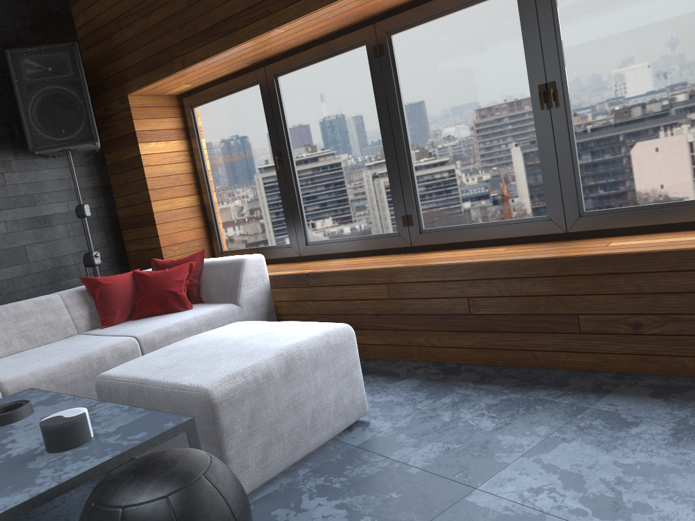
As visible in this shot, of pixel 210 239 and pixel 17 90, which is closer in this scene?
pixel 17 90

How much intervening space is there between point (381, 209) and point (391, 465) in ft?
6.46

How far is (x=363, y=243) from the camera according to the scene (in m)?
3.94

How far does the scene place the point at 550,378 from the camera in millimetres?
2708

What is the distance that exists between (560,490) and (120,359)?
7.15 ft

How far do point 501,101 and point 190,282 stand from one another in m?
2.19

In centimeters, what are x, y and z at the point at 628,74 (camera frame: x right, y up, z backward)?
(130, 85, -279)

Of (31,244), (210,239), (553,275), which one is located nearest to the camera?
(553,275)

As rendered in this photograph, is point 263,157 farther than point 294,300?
Yes

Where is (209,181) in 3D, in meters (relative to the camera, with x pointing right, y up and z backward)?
(-1.11, 0.62, -4.82)

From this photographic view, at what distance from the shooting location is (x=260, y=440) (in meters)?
2.12

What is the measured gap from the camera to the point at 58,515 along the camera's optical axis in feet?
5.62

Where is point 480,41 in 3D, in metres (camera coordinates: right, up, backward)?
(0.70, 1.16, -3.19)

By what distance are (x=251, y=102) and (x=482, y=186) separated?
1.89 meters

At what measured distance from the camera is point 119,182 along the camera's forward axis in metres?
4.77

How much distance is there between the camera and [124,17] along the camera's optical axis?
429cm

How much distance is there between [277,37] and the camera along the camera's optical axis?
3.63 metres

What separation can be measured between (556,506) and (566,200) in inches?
68.8

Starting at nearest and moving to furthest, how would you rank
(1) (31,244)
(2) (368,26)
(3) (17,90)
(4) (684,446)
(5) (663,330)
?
(4) (684,446)
(5) (663,330)
(2) (368,26)
(3) (17,90)
(1) (31,244)

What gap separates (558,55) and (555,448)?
6.23ft

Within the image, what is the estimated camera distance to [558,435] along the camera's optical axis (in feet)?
7.07

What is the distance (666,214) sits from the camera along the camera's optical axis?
279 cm

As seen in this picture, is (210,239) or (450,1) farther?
(210,239)
